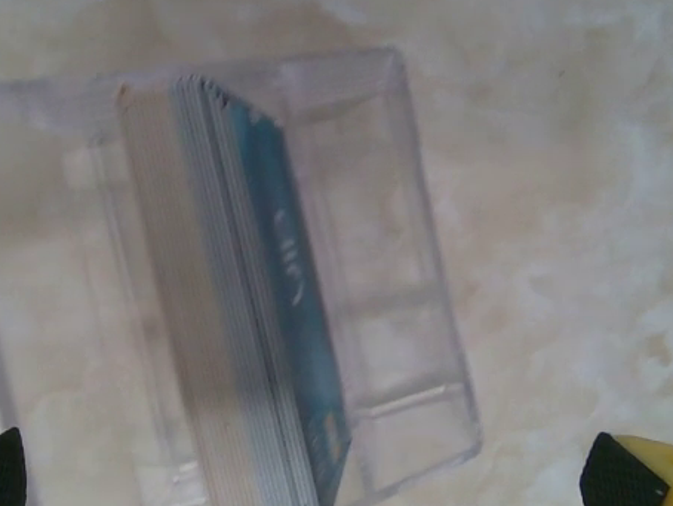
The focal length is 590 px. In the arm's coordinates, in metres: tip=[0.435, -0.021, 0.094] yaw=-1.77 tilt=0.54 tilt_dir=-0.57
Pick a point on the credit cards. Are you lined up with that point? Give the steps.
Credit cards: pixel (261, 313)
Spot straight below the gripper: (283, 438)
Error right in the picture ≈ -0.004 m
Error up in the picture ≈ 0.023 m
Picture right, in the arm's axes = (cos(yaw), sin(yaw)) = (cos(-1.77), sin(-1.77)) = (-0.198, -0.980)
Picture up, in the arm's axes = (-sin(yaw), cos(yaw)) = (0.980, -0.198)
Move = error right × picture right + error up × picture up = -0.004 × (-0.198, -0.980) + 0.023 × (0.980, -0.198) = (0.023, -0.001) m
Goal = tip + move = (0.435, -0.021) + (0.023, -0.001) = (0.458, -0.022) m
Length of the move = √(0.023² + (-0.001)²) = 0.023 m
Lined up (within 0.02 m)? 0.023 ≥ 0.02, so no
